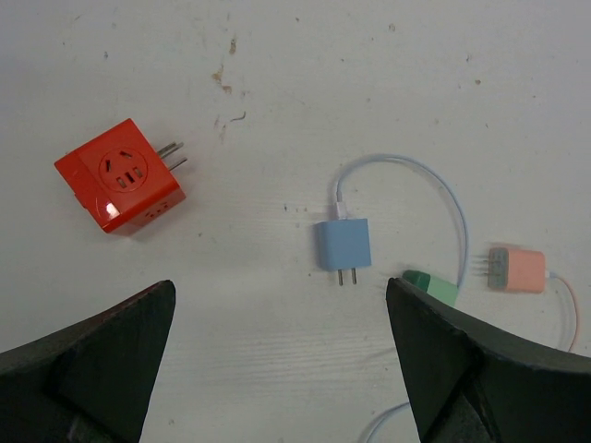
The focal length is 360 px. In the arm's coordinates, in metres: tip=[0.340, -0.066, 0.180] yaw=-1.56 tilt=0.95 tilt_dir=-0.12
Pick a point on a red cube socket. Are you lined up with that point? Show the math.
Red cube socket: pixel (120, 179)
Where the gripper would land, going straight down: (252, 271)
Offset right in the image ≈ -0.094 m
Offset up in the image ≈ 0.063 m
Image right, in the arm's axes = (cos(yaw), sin(yaw)) = (cos(-1.56), sin(-1.56)) = (0.011, -1.000)
Image up, in the arm's axes = (-sin(yaw), cos(yaw)) = (1.000, 0.011)
Move = offset right * image right + offset up * image up = -0.094 * (0.011, -1.000) + 0.063 * (1.000, 0.011) = (0.062, 0.095) m
Target = tip + move = (0.340, -0.066) + (0.062, 0.095) = (0.402, 0.029) m
Length of the move = sqrt(0.062^2 + 0.095^2) = 0.113 m
Lined up (within 0.02 m)? 0.113 >= 0.02, so no
